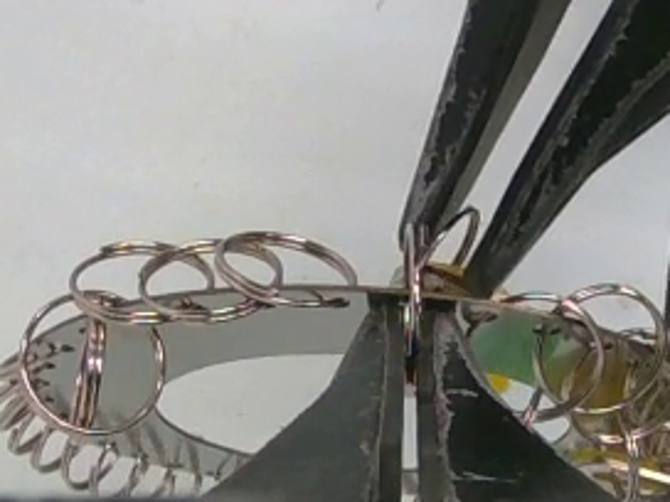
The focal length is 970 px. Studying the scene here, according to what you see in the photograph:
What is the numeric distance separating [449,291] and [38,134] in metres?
0.366

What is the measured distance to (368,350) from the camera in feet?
0.415

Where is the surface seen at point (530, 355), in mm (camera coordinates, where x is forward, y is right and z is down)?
(157, 32, 17)

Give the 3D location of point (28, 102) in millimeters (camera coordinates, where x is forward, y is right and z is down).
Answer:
(483, -149, -73)

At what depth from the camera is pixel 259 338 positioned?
0.539 ft

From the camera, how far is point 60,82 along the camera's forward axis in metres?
0.488

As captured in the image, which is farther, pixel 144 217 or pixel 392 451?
pixel 144 217

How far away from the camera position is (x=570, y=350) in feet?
0.515

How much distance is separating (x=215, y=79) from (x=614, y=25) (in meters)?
0.379

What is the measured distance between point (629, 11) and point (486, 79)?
0.070 feet

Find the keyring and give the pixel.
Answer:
(178, 360)

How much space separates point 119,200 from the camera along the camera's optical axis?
451 millimetres

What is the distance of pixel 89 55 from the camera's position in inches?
19.54

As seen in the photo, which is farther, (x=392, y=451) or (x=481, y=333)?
(x=481, y=333)

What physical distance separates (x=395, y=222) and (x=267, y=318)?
28.2cm

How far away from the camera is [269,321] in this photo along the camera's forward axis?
0.521 feet

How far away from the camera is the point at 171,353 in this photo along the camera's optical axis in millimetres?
169

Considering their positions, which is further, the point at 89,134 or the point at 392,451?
the point at 89,134
